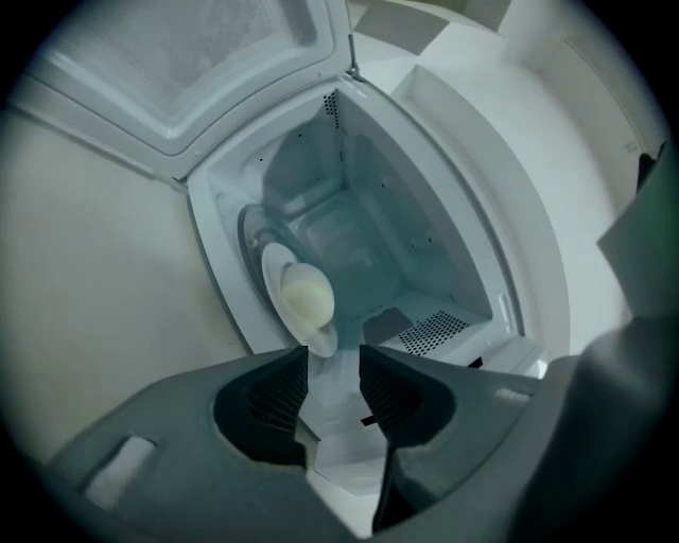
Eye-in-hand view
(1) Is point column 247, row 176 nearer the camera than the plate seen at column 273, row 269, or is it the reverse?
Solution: The plate seen at column 273, row 269
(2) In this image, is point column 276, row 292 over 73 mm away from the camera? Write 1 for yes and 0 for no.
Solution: 1
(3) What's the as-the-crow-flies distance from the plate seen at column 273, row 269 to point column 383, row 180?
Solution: 207 mm
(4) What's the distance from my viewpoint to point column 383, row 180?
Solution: 227 mm
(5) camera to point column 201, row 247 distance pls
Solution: 150 mm
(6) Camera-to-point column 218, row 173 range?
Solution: 146 mm
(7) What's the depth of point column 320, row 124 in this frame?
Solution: 166 mm
